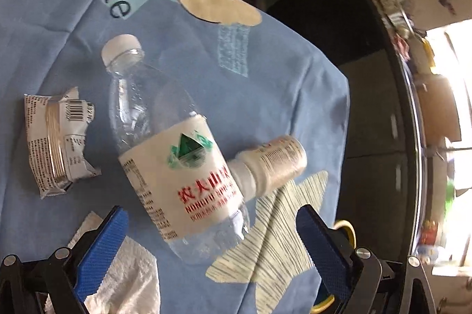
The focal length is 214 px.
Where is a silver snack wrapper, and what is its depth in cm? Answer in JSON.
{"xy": [54, 141], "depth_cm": 11.5}
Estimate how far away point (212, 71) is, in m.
0.206
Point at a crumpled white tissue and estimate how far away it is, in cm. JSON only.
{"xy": [129, 296], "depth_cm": 14.4}
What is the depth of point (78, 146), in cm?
12.4
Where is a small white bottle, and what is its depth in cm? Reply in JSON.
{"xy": [275, 163], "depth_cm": 17.8}
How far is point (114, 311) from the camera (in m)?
0.133
